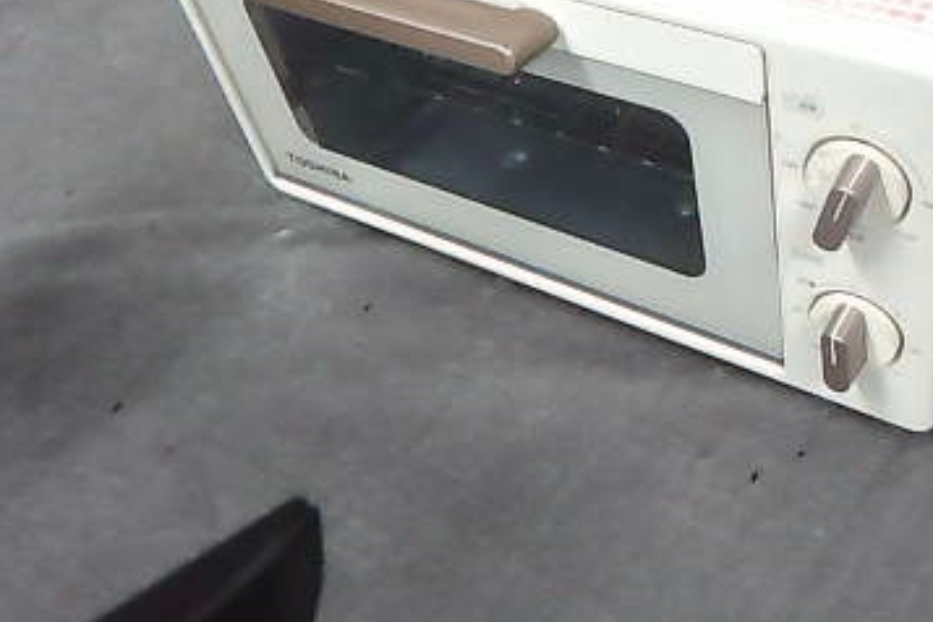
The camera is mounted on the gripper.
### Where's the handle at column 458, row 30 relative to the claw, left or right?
left

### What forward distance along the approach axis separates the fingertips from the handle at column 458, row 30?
Close to 310 mm.

